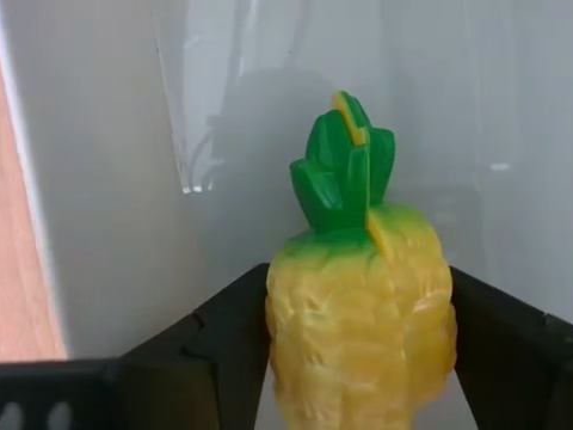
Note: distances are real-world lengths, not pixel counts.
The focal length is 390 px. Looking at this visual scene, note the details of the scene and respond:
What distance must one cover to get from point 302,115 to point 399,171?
3.1 cm

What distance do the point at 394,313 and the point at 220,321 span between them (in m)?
0.033

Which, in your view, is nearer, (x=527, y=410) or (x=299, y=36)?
(x=527, y=410)

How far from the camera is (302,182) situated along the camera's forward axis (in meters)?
0.086

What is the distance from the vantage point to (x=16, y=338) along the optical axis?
0.119 meters

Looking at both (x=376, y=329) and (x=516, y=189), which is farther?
(x=516, y=189)

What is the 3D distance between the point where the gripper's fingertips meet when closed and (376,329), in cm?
3.5

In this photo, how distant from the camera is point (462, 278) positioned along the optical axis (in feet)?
0.296

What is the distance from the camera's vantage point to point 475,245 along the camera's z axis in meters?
0.109

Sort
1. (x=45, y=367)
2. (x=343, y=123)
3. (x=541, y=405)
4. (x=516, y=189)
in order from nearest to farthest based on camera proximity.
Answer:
(x=45, y=367), (x=541, y=405), (x=343, y=123), (x=516, y=189)

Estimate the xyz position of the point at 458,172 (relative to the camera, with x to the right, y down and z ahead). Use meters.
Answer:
(0.049, -0.012, 0.105)

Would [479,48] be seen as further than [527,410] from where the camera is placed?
Yes

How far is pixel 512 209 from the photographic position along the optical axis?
0.107 metres

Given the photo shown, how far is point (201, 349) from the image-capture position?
0.064 m

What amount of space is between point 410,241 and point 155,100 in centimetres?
7.4

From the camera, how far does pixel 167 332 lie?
0.070 metres

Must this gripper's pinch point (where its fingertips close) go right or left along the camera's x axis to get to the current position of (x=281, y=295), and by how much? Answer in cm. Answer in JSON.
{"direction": "left", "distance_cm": 2.2}

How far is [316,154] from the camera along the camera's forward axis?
87 mm

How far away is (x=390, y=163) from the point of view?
8.7 cm

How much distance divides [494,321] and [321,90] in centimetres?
6.9

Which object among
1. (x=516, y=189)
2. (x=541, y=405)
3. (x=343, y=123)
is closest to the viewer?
(x=541, y=405)

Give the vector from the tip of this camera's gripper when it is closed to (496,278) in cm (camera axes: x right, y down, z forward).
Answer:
(4.2, -0.1, 0.3)

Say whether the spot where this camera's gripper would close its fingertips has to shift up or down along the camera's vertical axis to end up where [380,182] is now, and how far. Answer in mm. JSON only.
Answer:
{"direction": "up", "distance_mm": 28}

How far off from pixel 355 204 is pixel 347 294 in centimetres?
2.0

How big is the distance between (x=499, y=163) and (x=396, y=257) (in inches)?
2.07

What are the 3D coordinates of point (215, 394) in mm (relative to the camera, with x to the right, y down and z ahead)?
(-11, 29, 63)

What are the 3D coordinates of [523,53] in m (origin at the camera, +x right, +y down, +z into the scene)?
(0.064, -0.044, 0.098)
